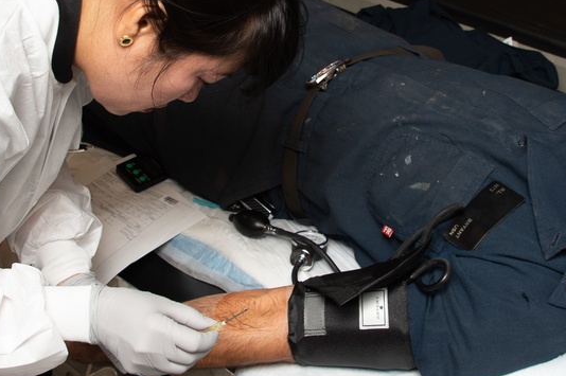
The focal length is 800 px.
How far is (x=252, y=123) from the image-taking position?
1670 mm

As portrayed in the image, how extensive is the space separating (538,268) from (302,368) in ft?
1.44

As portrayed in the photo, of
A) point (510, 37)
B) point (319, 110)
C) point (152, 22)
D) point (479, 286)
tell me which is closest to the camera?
point (152, 22)

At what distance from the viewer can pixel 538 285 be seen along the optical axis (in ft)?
4.34

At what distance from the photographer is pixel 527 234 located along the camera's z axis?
1372mm

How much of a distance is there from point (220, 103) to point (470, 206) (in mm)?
584

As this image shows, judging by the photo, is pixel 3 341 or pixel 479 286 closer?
pixel 3 341

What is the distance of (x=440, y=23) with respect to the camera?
217 cm

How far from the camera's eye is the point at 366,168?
1.52 metres

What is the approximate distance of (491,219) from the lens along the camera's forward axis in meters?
1.39

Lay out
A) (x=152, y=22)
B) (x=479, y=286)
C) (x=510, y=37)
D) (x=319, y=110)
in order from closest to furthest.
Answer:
(x=152, y=22), (x=479, y=286), (x=319, y=110), (x=510, y=37)

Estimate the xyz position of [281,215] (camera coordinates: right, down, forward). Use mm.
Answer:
(-2, 57, 1673)

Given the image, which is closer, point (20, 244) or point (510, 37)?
point (20, 244)

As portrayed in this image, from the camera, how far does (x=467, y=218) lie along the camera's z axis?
1391 millimetres

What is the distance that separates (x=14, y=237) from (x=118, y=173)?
42cm

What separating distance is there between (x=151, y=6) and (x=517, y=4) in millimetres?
1590

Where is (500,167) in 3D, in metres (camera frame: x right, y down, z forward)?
(0.41, -0.04, 1.47)

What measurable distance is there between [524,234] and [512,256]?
53mm

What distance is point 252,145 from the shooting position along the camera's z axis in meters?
1.67

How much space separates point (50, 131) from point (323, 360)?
566 mm

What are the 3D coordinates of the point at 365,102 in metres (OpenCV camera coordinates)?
(0.17, -0.17, 1.60)

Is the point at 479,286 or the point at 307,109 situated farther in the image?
the point at 307,109

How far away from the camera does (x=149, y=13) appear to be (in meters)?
0.99
